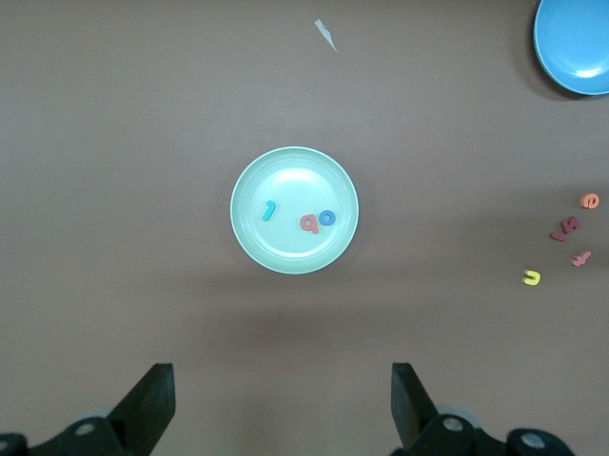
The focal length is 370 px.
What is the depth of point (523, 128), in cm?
58.8
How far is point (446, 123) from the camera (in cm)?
58.4
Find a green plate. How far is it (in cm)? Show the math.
Position in the image: (292, 180)
Endpoints: (230, 210), (358, 210)
Apparent span = 358 - 230 = 128 px
Actual span ~ 19.7 cm
Depth = focal length * actual span / apparent span = 370 * 19.7 / 128 = 56.9 cm
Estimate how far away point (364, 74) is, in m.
0.571
